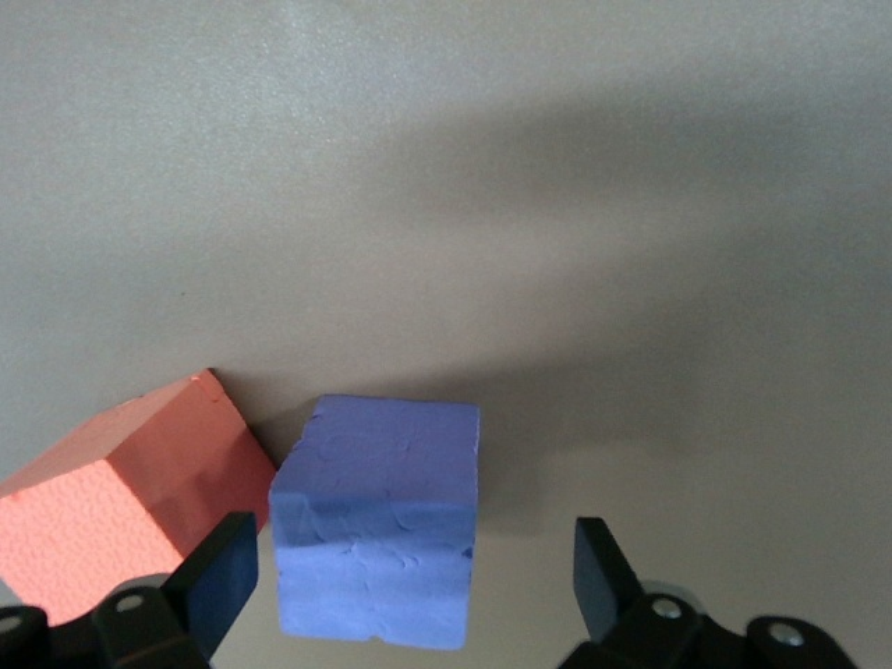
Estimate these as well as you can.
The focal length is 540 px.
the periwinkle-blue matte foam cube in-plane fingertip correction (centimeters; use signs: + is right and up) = [-1.2, 1.9]
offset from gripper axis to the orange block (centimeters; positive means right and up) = [-8.7, 1.5]
